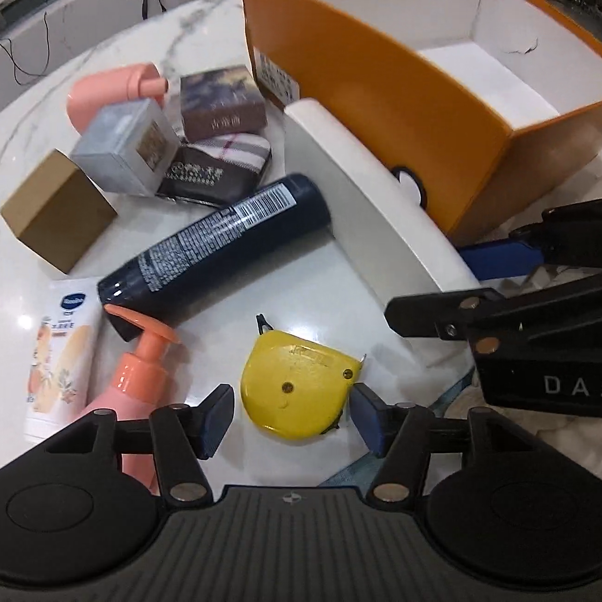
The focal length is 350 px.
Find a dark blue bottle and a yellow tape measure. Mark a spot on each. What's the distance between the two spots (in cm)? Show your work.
Dark blue bottle: at (216, 250), depth ~ 17.4 cm
Yellow tape measure: at (297, 394), depth ~ 15.9 cm
Difference across the image ~ 8.1 cm
Depth difference = 17.4 - 15.9 = 1.5 cm
Distance = sqrt(difference across the image**2 + depth difference**2) = sqrt(8.1**2 + 1.5**2) = 8.2 cm
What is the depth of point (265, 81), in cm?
23.3
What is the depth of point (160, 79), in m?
0.208
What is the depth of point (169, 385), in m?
0.183
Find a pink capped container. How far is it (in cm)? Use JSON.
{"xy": [114, 93], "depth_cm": 20.5}
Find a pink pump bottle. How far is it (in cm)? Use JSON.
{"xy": [141, 375], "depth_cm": 15.5}
